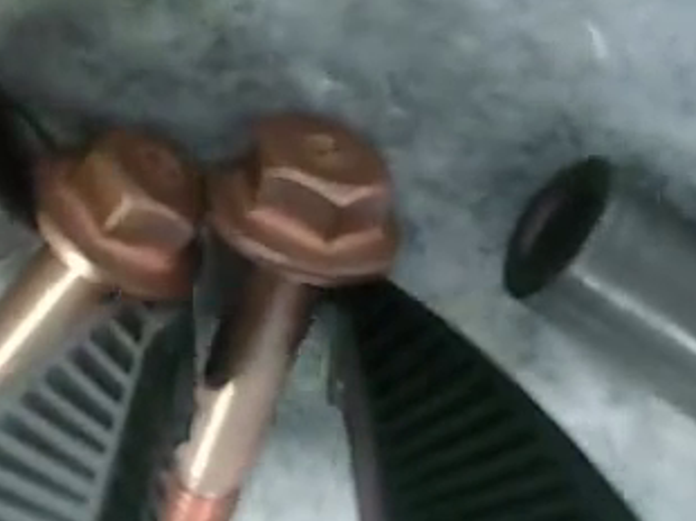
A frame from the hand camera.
I'm checking: the copper bolt at x=259, y=355 further than 60 millimetres from the camera? Answer yes or no.
yes
What's the distance to point x=371, y=111 from the camera position? Use millimetres. Roughly is fine.
121 millimetres.
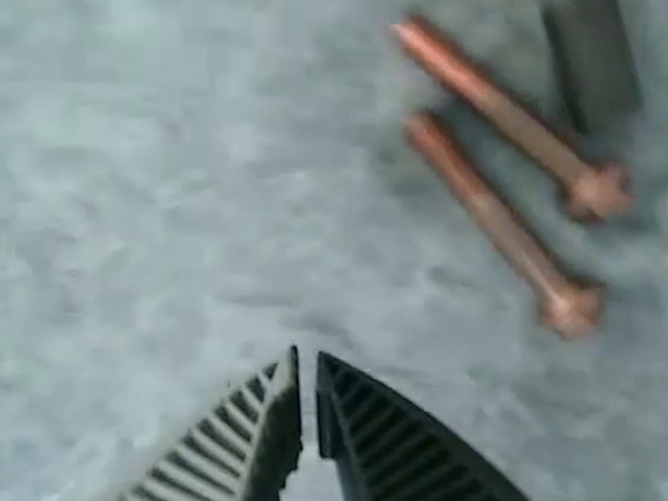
I'm checking: point x=224, y=229 further than 470 millimetres from the camera? Answer yes or no.
no
What's the distance to the bolts at x=497, y=223 from the camera position? Use millimetres. Roughly is fine.
180 millimetres.
